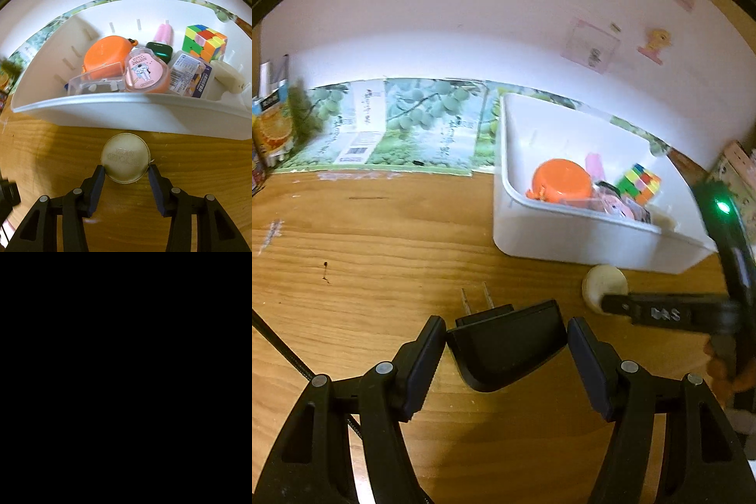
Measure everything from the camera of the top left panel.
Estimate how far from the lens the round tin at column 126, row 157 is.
About 11.8 centimeters
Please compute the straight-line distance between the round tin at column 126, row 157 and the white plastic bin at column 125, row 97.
About 7.5 centimeters
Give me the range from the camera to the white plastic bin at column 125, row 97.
About 5.9 centimeters
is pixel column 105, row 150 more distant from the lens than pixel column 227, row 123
Yes
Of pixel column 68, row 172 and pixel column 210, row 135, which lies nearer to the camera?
Pixel column 210, row 135
